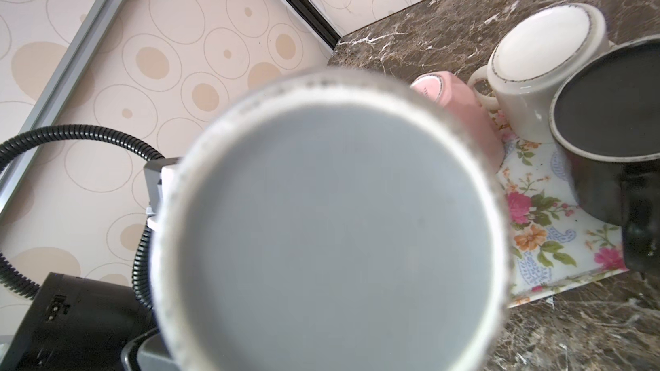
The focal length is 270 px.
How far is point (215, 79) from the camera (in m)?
0.646
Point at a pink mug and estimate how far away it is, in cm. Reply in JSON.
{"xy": [440, 85], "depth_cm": 24.2}
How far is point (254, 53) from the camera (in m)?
0.689
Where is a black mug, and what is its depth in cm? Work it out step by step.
Location: (639, 119)
Opposite edges: (639, 39), (639, 270)
Size in pixels = 270 - 39 = 231 px
Real size ≈ 12.9 cm
Depth = focal length × real size / size in pixels = 270 × 12.9 / 231 = 15.1 cm
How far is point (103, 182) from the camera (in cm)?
55.6
